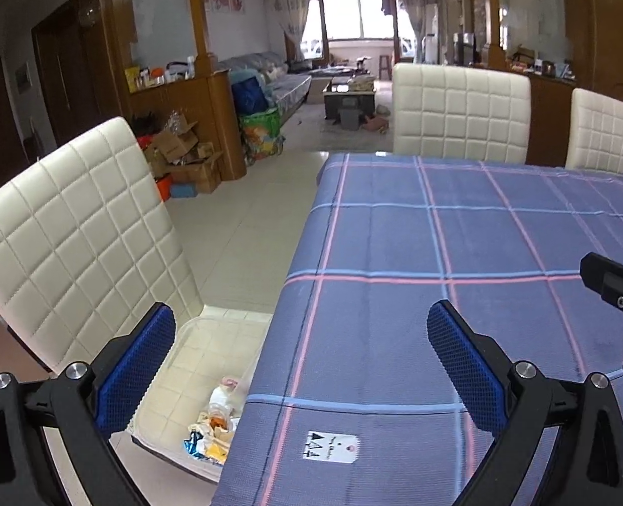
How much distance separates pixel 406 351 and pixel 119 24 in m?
2.812

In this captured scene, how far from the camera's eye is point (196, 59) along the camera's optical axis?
1821mm

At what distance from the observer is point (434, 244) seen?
0.406 meters

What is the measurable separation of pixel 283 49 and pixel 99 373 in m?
6.297

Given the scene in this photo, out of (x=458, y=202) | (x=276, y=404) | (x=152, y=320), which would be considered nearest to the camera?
(x=152, y=320)

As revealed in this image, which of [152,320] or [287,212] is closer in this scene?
[152,320]

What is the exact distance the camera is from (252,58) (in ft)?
13.416

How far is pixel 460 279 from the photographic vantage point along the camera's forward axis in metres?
0.351

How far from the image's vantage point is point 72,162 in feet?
1.209

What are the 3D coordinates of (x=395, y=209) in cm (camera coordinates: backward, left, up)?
(-48.3, -13.6, 6.9)

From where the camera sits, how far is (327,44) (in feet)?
16.079

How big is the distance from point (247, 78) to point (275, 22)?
11.580 feet

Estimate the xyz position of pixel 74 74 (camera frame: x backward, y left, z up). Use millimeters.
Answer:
(-1996, 2356, 1696)

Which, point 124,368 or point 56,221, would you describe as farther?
point 56,221

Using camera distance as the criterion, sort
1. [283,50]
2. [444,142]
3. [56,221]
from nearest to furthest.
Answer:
[56,221], [444,142], [283,50]

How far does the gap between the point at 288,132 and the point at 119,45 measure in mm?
2024

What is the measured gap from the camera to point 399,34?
4.515m

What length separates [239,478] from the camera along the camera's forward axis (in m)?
0.198

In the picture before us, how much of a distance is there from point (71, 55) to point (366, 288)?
3.436 metres

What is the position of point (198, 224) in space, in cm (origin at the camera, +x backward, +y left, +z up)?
(-192.4, 73.9, 18.0)

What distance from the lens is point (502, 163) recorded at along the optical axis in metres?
0.596

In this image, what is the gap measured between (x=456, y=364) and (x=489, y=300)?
28.4cm
